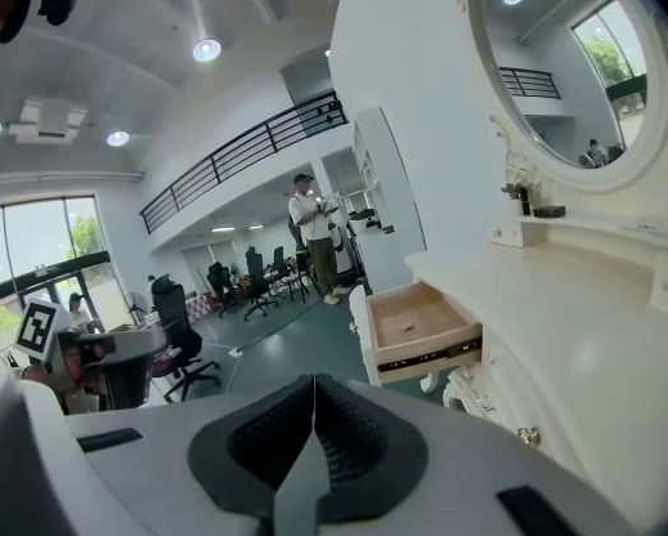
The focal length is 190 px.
the surface at x=408, y=242 range from camera ... 1.74 metres.
deeper object, the standing person near x=318, y=233 vs the railed balcony near x=241, y=156 ... The railed balcony.
camera-to-surface at x=476, y=218 distance ... 0.83 metres.
the surface at x=304, y=348 depth ... 1.72 metres.
proximity winner the surface at x=249, y=331 vs the surface at x=371, y=318 ... The surface at x=371, y=318.
